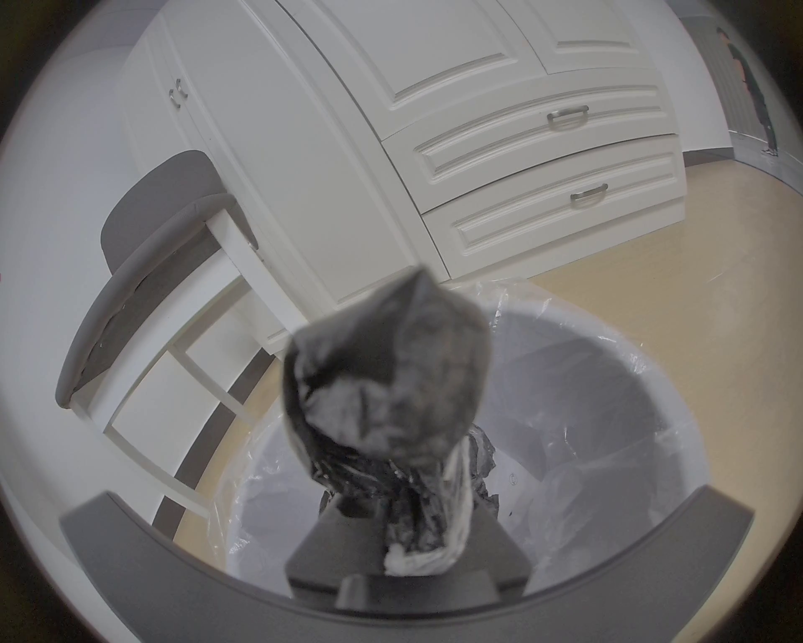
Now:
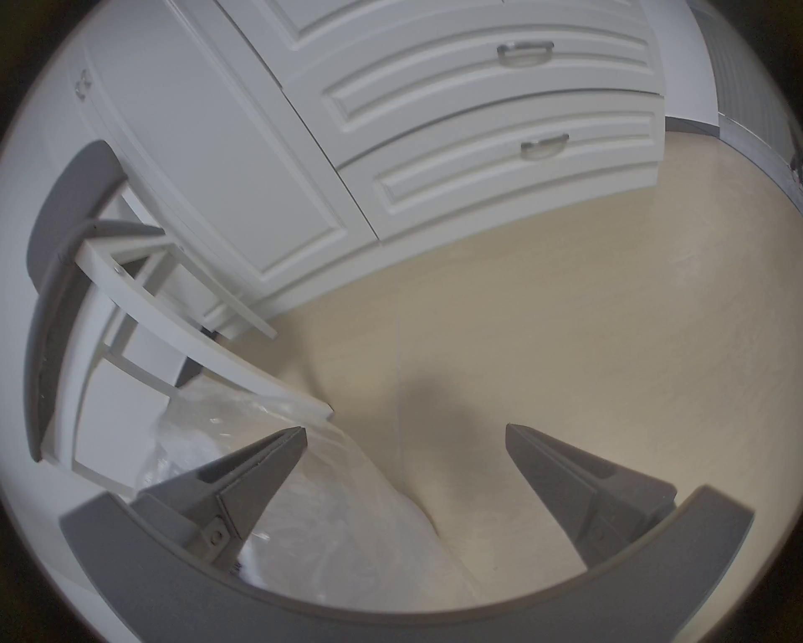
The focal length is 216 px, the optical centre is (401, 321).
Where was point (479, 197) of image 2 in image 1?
[538, 242]
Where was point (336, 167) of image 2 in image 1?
[422, 213]
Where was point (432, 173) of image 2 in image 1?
[500, 222]
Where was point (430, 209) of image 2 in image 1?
[497, 253]
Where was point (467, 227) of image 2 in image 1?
[528, 269]
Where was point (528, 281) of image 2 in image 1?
[588, 310]
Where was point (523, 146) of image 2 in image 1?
[572, 196]
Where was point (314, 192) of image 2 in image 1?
[400, 233]
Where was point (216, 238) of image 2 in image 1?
[301, 265]
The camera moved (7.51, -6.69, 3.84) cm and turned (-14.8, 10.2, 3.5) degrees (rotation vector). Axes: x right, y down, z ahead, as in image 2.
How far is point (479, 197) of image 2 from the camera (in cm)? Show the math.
Match in image 1: (538, 242)
Lens distortion: too large to triangulate
Estimated depth ≈ 40.3 cm
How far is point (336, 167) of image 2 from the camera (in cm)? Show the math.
Match in image 1: (422, 213)
Lens distortion: too large to triangulate
Estimated depth ≈ 34.5 cm
